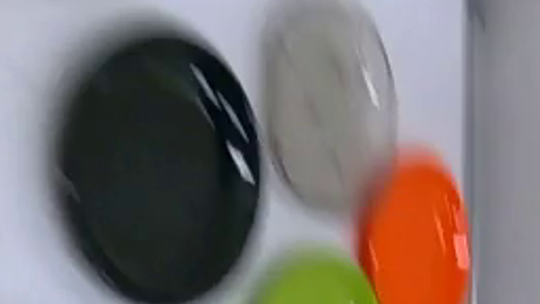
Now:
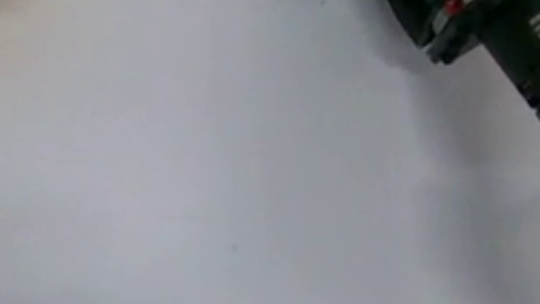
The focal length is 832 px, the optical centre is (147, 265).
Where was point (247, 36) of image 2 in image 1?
out of view
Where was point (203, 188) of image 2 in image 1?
out of view
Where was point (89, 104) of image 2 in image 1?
out of view
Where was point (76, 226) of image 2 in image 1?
out of view
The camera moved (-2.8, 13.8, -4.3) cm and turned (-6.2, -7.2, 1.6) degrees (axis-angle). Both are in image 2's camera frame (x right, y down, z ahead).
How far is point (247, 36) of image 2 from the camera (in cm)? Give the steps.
In image 1: out of view, so can't triangulate
Depth by eye: about 45.7 cm
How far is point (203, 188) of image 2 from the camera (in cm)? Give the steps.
In image 1: out of view, so can't triangulate
Depth by eye: about 44.1 cm
